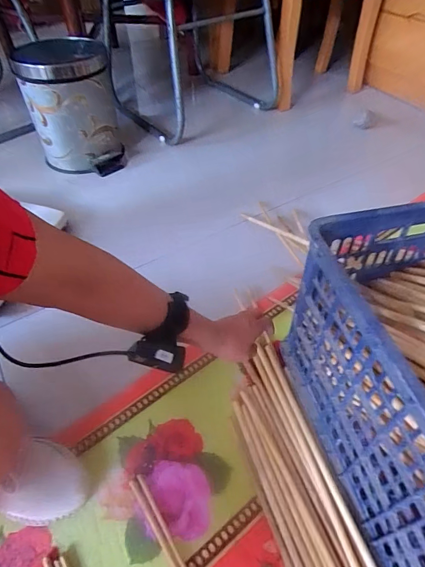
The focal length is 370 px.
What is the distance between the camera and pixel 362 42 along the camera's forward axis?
148.2 cm

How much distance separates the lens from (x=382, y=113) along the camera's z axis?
1314mm

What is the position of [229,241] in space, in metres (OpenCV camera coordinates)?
(0.042, -0.101, 0.891)

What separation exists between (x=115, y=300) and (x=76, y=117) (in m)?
0.750

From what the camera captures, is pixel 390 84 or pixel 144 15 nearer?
pixel 144 15

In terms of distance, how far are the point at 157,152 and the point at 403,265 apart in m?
0.868

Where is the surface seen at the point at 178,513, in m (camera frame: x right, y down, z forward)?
(-0.047, 0.313, 0.511)

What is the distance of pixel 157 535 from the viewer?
494 millimetres

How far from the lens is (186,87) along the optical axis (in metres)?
1.659

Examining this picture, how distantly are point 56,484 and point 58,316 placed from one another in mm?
333

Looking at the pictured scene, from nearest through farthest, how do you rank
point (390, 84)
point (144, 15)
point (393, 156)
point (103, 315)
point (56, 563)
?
1. point (103, 315)
2. point (56, 563)
3. point (393, 156)
4. point (144, 15)
5. point (390, 84)

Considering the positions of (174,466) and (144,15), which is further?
(144,15)

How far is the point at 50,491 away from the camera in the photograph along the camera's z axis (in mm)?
497

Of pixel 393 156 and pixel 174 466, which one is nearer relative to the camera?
pixel 174 466

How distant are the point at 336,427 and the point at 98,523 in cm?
35.2

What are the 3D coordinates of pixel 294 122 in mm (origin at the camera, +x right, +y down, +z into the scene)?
(294, -576, 1303)

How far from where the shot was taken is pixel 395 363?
344 millimetres

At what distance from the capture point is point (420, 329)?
0.415 metres

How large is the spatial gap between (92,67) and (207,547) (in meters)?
1.019

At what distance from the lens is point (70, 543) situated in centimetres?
48.9

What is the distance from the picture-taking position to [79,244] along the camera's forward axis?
1.268 ft

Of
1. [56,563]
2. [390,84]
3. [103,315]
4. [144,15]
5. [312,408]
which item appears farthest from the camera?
[390,84]

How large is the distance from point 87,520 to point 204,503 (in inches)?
6.21
